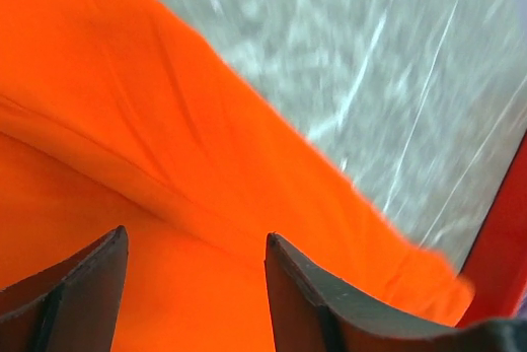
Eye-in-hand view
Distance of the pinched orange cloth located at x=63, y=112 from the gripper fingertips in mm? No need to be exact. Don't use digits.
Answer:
Ninety-six millimetres.
